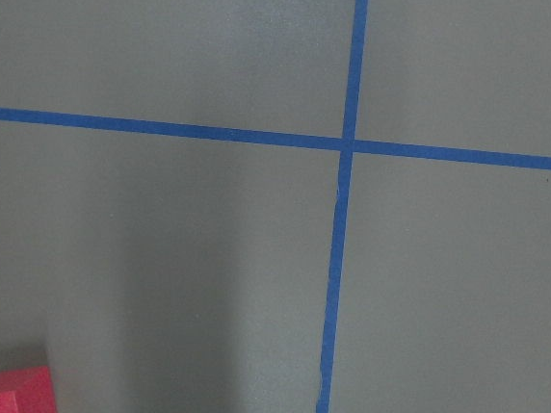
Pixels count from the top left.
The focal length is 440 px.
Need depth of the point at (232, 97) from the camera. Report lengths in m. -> The camera is 0.355 metres from the point at (232, 97).
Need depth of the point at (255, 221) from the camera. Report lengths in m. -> The camera is 0.359 metres from the point at (255, 221).
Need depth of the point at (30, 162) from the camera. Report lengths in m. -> The camera is 0.354 metres from the point at (30, 162).
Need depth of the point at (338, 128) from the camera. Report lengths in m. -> The camera is 0.358 metres from the point at (338, 128).
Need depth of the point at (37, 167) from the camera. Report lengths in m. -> The camera is 0.354 metres from the point at (37, 167).
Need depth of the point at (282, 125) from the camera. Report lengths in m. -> The camera is 0.357 metres from the point at (282, 125).
